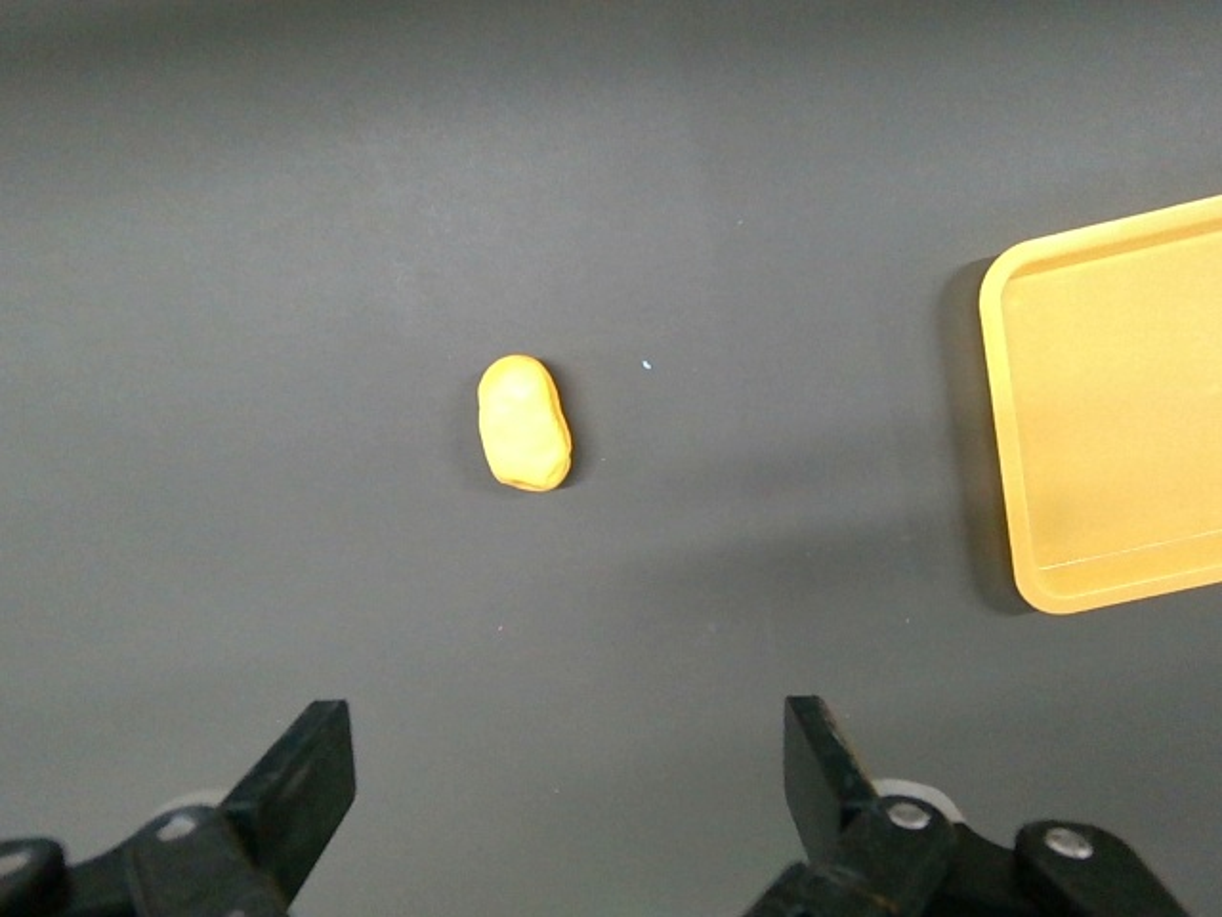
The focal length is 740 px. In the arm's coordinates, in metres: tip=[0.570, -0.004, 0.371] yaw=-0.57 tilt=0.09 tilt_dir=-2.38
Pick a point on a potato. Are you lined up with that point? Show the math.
Potato: at (526, 423)
Where the gripper would land: (613, 464)
Error right in the image ≈ -0.055 m
Error up in the image ≈ 0.036 m
Image right, in the arm's axes = (cos(yaw), sin(yaw)) = (cos(-0.57), sin(-0.57)) = (0.842, -0.540)
Image up, in the arm's axes = (-sin(yaw), cos(yaw)) = (0.540, 0.842)
Move = error right × image right + error up × image up = -0.055 × (0.842, -0.540) + 0.036 × (0.540, 0.842) = (-0.027, 0.060) m
New position = tip + move = (0.570, -0.004) + (-0.027, 0.060) = (0.543, 0.056) m
Length of the move = √((-0.027)² + 0.060²) = 0.066 m
Lined up (within 0.02 m)? 0.066 ≥ 0.02, so no
